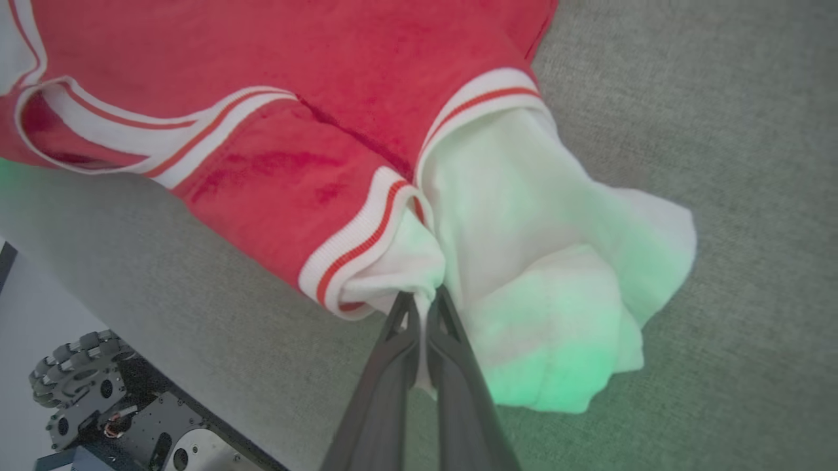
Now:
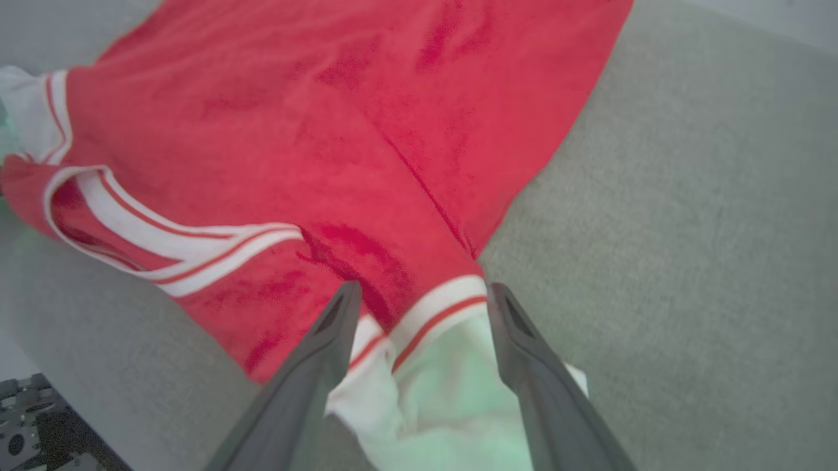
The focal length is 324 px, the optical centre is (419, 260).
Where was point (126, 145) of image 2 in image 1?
[101, 46]
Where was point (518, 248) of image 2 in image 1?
[582, 53]
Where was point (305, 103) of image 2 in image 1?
out of view
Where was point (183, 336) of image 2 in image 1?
[194, 239]
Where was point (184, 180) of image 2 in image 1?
[163, 68]
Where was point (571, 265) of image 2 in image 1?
[662, 61]
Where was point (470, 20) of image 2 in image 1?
out of view
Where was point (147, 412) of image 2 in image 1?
[174, 323]
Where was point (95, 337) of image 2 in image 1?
[115, 258]
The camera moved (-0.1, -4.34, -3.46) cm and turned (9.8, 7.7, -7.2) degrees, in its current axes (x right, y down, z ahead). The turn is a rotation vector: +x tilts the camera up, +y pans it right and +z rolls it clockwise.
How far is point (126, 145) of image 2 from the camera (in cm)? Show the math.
In image 1: (101, 46)
Lens distortion: too large to triangulate
Depth by eye ≈ 21.1 cm
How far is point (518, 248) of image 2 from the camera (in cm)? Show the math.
In image 1: (582, 53)
Lens distortion: small
Corrected for the turn = (582, 53) rotated by (-9.8, -7.7, 7.2) degrees = (538, 149)
Disparity in y = 149 − 248 = -99 px
Pixels from centre = 149 − 260 = -111 px
Depth = (focal length × move down − pixels from centre × move ahead) / disparity = (324 × (-4.34) − (-111) × (-3.46)) / (-99) = (-1406.16 − 384.06) / (-99) = -1790.22 / (-99) = 18.1 cm
